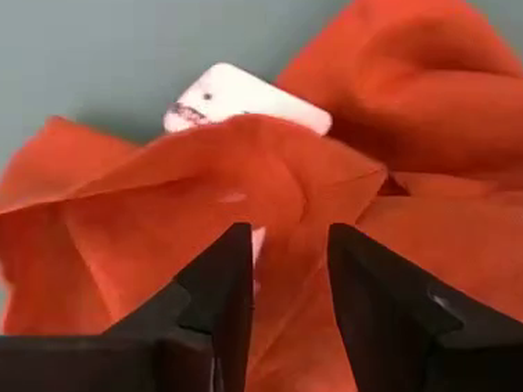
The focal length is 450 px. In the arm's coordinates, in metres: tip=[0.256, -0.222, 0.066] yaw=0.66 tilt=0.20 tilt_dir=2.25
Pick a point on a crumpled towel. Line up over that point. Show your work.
Crumpled towel: at (452, 177)
Spot straight below the gripper: (279, 206)
Offset right in the picture ≈ 0.058 m
Offset up in the picture ≈ 0.009 m
Picture right, in the arm's axes = (cos(yaw), sin(yaw)) = (cos(0.66), sin(0.66)) = (0.790, 0.613)
Picture up, in the arm's axes = (-sin(yaw), cos(yaw)) = (-0.613, 0.790)
Move = offset right × picture right + offset up × picture up = 0.058 × (0.790, 0.613) + 0.009 × (-0.613, 0.790) = (0.040, 0.043) m
Target = tip + move = (0.256, -0.222) + (0.040, 0.043) = (0.296, -0.179) m
Distance to move = √(0.040² + 0.043²) = 0.059 m
Lined up before the move (within 0.02 m)? 0.059 ≥ 0.02, so no
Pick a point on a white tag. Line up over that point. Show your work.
White tag: at (247, 98)
Spot straight below the gripper: (279, 206)
Offset right in the picture ≈ -0.010 m
Offset up in the picture ≈ 0.036 m
Picture right, in the arm's axes = (cos(yaw), sin(yaw)) = (cos(0.66), sin(0.66)) = (0.790, 0.613)
Picture up, in the arm's axes = (-sin(yaw), cos(yaw)) = (-0.613, 0.790)
Move = offset right × picture right + offset up × picture up = -0.010 × (0.790, 0.613) + 0.036 × (-0.613, 0.790) = (-0.030, 0.022) m
Target = tip + move = (0.256, -0.222) + (-0.030, 0.022) = (0.226, -0.200) m
Distance to move = √((-0.030)² + 0.022²) = 0.037 m
Lined up before the move (within 0.02 m)? 0.037 ≥ 0.02, so no
